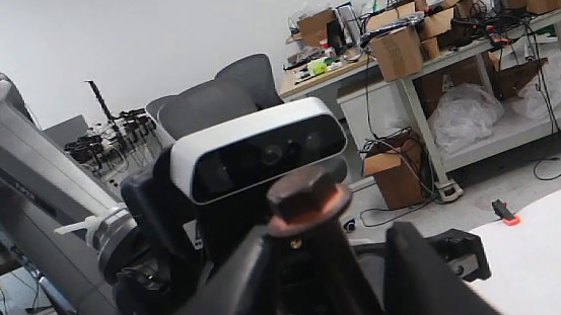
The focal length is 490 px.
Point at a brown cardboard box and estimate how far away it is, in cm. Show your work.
Location: (396, 50)
Edge pixels: (390, 33), (407, 75)
Span in the image = √((407 - 390)² + (75 - 33)²) = 45 px
Physical span ≈ 19.6 cm
Distance from the camera = focal length · physical span / span in the image = 490 · 19.6 / 45 = 213.4 cm
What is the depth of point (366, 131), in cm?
278.1
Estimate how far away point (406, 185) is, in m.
2.477
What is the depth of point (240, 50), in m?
3.677
